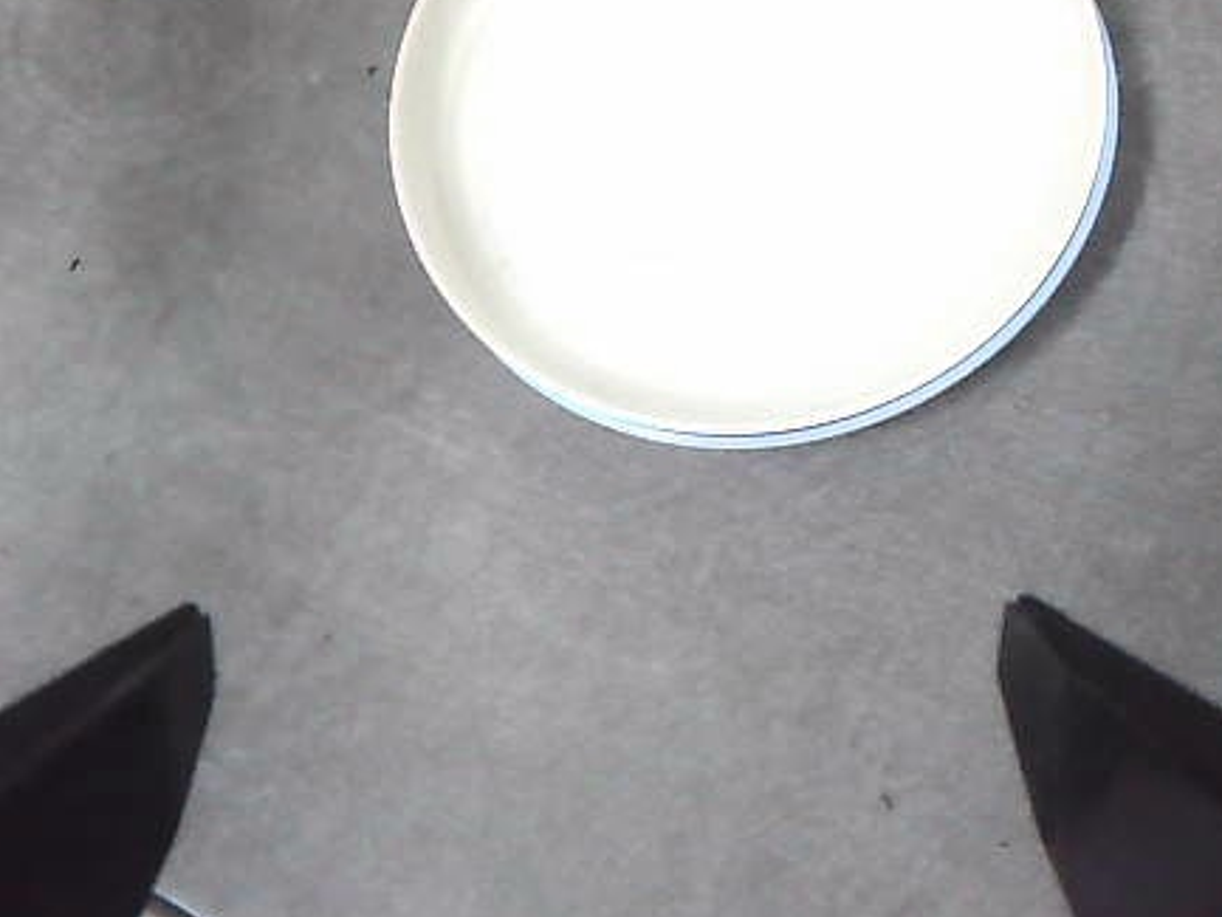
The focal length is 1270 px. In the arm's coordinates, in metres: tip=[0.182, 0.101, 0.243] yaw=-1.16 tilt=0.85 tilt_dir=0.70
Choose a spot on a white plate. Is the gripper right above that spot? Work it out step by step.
White plate: pixel (757, 94)
Going straight down, the gripper lands at: (870, 821)
Offset right in the image ≈ -0.016 m
Offset up in the image ≈ 0.209 m
Image right, in the arm's axes = (cos(yaw), sin(yaw)) = (cos(-1.16), sin(-1.16)) = (0.399, -0.917)
Image up, in the arm's axes = (-sin(yaw), cos(yaw)) = (0.917, 0.399)
Move = offset right × image right + offset up × image up = -0.016 × (0.399, -0.917) + 0.209 × (0.917, 0.399) = (0.185, 0.098) m
New position = tip + move = (0.182, 0.101) + (0.185, 0.098) = (0.367, 0.199) m
Distance to move = √(0.185² + 0.098²) = 0.209 m
Lined up (within 0.02 m)? 0.209 ≥ 0.02, so no
